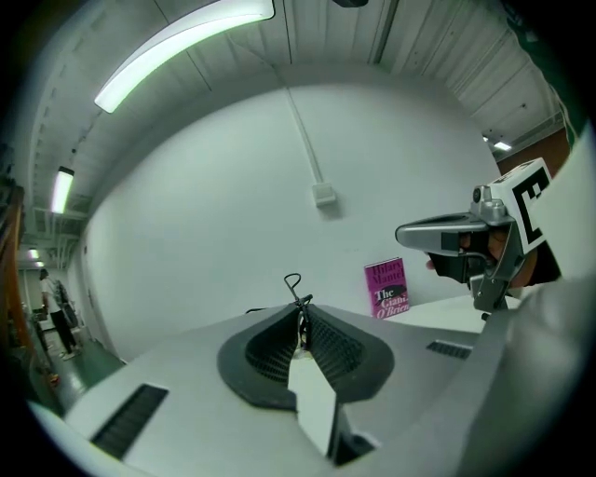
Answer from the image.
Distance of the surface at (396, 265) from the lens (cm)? 48.5
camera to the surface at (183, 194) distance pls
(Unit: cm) 65.3
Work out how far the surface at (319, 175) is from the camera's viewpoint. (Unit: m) 0.599
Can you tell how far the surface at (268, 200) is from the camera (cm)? 61.2
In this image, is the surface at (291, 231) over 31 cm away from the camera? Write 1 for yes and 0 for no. 1
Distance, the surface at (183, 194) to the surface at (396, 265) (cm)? 111.5
